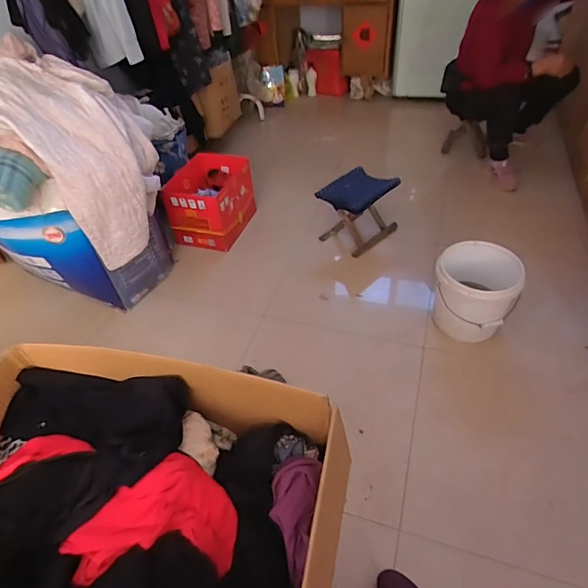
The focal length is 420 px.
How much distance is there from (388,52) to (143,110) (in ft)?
5.16

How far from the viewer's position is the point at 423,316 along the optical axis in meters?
1.45

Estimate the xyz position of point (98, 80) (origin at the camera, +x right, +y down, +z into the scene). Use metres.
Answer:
(-0.664, -0.723, 1.410)

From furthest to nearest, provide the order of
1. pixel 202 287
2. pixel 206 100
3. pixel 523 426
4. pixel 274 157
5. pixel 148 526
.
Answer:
pixel 274 157 → pixel 206 100 → pixel 202 287 → pixel 523 426 → pixel 148 526

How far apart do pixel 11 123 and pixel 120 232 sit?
1.366 ft

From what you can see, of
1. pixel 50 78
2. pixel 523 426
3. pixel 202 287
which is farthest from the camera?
pixel 202 287

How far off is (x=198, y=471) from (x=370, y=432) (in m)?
0.73

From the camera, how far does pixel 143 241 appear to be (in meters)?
1.46

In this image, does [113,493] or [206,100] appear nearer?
[113,493]

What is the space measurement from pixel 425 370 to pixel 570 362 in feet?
1.47

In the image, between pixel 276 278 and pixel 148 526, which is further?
pixel 276 278

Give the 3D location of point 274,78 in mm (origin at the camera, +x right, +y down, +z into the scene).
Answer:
(-120, -1346, 2591)

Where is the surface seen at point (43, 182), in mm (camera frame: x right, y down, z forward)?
(-778, -346, 1291)

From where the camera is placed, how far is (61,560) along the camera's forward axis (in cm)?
42.3

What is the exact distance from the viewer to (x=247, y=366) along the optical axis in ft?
4.39

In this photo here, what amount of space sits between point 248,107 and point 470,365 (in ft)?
6.46

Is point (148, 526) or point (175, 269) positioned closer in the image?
point (148, 526)

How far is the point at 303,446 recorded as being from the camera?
0.56 meters

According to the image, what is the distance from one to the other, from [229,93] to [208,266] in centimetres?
96.2

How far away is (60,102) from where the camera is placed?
1282 mm

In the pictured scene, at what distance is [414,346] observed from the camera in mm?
1365

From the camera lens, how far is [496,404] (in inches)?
48.00

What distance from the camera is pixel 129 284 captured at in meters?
1.51
